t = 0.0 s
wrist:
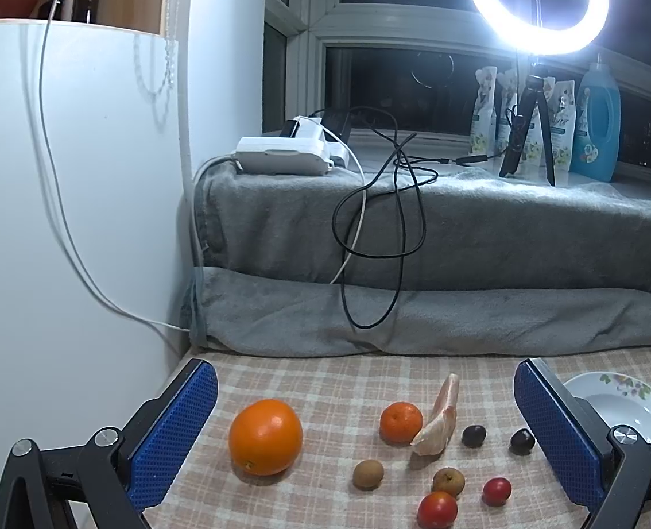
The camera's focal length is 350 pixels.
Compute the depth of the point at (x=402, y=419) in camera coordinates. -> Roughly 300mm from the viewpoint.
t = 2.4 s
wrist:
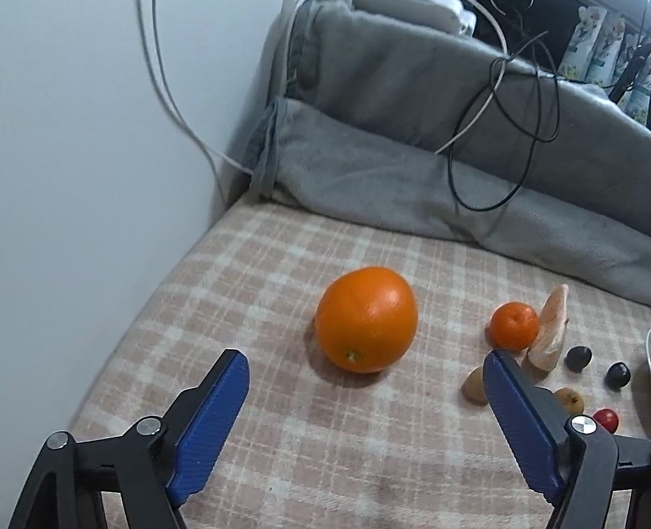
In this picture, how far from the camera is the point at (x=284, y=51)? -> Looks like 320mm.
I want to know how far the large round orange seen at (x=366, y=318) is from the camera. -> The camera is 196mm from the large round orange seen at (x=366, y=318).
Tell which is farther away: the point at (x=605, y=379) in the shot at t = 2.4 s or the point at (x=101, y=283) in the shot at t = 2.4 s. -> The point at (x=605, y=379) in the shot at t = 2.4 s lies farther out.
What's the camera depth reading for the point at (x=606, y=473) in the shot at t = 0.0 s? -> Its depth is about 48mm.
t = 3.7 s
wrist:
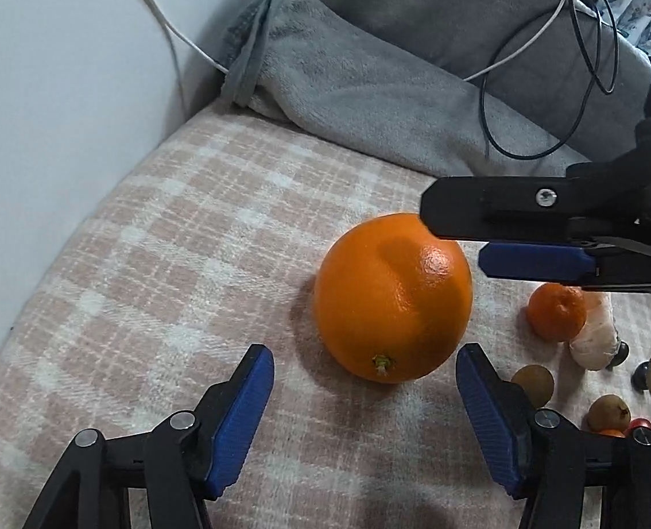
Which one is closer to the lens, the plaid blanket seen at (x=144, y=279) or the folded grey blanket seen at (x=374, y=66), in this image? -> Looks like the plaid blanket.
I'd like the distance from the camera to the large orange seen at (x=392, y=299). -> 113mm, roughly.
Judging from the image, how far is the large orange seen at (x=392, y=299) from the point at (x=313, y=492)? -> 76mm or so.
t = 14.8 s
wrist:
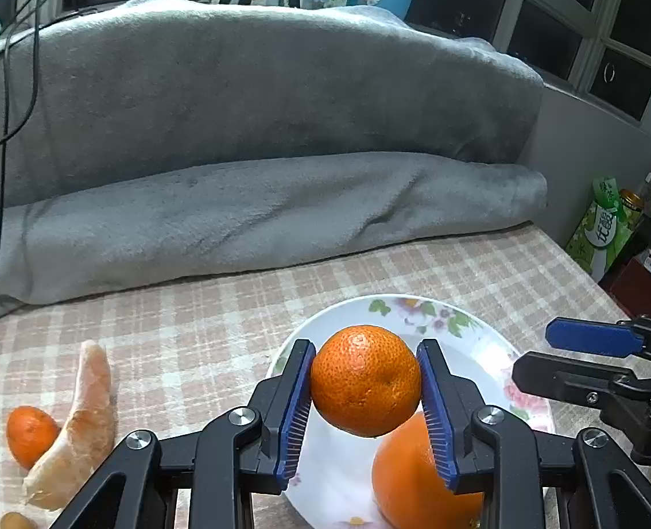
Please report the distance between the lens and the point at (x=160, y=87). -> It's about 215mm away.
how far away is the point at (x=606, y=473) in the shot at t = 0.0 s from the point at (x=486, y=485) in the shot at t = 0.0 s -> roughly 245mm
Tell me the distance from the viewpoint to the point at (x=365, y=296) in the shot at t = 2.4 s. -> It's roughly 204mm from the lens.
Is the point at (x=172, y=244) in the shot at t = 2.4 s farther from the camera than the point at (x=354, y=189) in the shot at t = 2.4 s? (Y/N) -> N
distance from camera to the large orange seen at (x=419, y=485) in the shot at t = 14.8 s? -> 119mm, roughly.
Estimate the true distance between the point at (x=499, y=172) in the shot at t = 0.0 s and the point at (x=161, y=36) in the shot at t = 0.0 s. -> Best guess: 553mm.
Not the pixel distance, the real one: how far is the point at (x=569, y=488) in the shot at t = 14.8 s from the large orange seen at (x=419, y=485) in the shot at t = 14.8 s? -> Roughly 76mm in a straight line.
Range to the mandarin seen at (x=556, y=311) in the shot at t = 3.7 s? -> The mandarin seen at (x=556, y=311) in the shot at t = 3.7 s sits about 178mm away.
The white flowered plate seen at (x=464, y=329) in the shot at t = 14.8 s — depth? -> It's 233mm away.
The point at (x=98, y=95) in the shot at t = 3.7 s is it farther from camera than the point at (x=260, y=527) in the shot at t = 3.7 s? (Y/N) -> Y
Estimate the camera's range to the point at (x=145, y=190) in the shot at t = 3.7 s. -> Approximately 174mm.
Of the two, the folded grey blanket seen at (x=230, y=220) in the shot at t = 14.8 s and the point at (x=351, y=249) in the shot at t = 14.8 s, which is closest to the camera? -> The folded grey blanket seen at (x=230, y=220) in the shot at t = 14.8 s, by the look of it.
